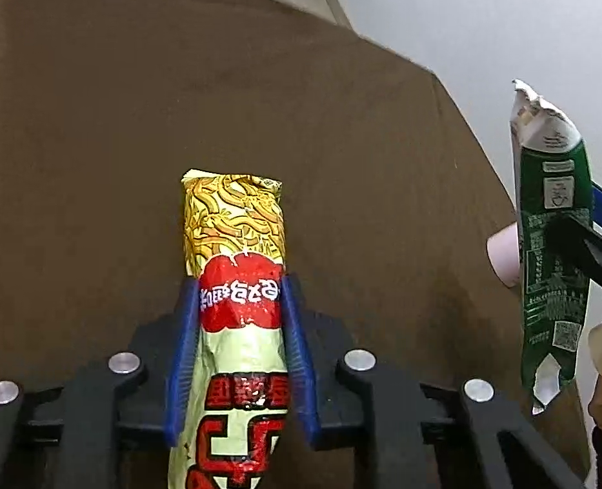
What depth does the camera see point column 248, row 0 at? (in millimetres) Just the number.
318

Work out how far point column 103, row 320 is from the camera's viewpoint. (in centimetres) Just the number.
13.6

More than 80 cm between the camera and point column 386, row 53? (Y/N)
N.

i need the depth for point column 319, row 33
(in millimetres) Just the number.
363

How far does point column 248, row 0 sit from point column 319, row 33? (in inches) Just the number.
3.2

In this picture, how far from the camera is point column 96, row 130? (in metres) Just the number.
0.169

